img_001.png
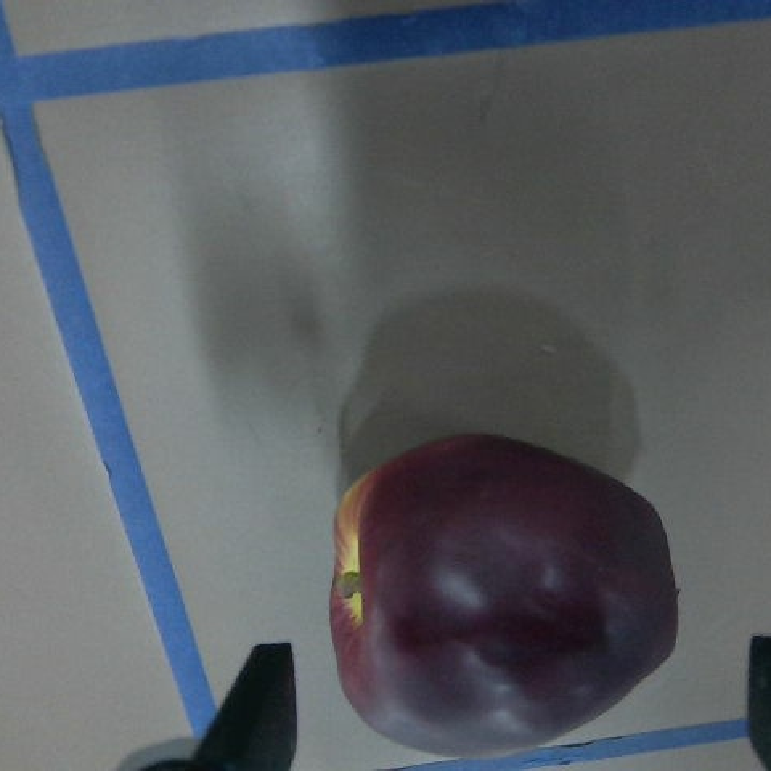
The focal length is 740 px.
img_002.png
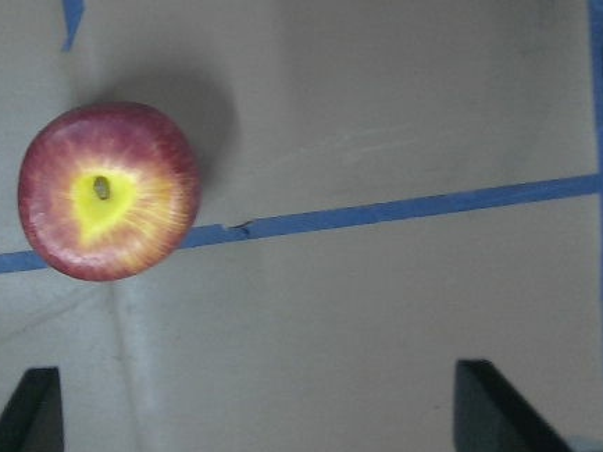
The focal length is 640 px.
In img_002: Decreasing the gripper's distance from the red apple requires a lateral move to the left.
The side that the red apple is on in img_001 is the right.
